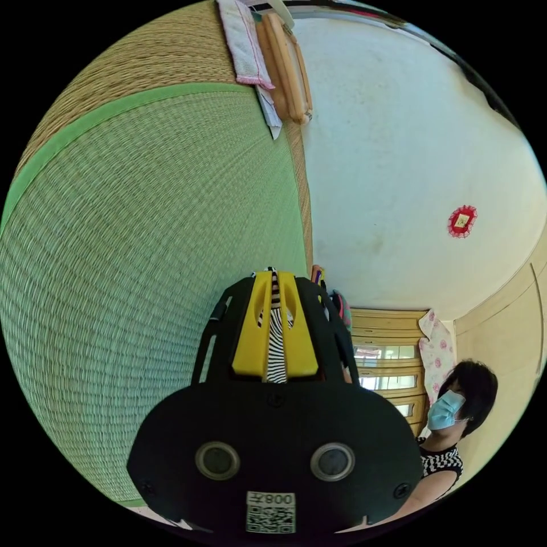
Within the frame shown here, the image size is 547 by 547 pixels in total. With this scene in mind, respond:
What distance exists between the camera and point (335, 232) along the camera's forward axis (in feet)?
3.306

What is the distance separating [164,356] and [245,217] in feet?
0.624

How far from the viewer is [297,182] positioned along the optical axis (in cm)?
50.9

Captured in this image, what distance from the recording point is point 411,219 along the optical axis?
71.9 cm

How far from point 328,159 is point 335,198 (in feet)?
0.749

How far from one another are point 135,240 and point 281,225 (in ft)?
1.127

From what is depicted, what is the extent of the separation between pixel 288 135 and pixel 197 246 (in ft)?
1.575

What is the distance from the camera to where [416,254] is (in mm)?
933

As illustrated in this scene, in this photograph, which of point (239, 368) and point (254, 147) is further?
point (254, 147)

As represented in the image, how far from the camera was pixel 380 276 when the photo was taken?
1284 mm

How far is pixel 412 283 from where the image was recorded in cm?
123.2

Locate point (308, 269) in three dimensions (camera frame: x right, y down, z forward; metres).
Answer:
(0.212, -0.054, 1.010)

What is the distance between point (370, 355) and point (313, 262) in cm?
134.4

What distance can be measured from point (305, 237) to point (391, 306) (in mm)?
1748

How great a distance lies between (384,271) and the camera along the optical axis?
1211 millimetres

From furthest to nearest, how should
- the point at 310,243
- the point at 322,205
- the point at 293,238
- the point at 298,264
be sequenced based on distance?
the point at 310,243 → the point at 322,205 → the point at 298,264 → the point at 293,238

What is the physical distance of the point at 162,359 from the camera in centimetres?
9.5

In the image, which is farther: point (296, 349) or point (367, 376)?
point (367, 376)

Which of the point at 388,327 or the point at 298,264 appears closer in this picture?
the point at 298,264

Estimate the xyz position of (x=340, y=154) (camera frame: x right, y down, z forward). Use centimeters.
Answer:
(30.0, -57.0, 57.0)

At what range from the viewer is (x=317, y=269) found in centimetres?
131.4

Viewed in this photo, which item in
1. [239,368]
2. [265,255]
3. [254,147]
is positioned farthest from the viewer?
[265,255]

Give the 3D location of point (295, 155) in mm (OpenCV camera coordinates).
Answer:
(70, -429, 461)
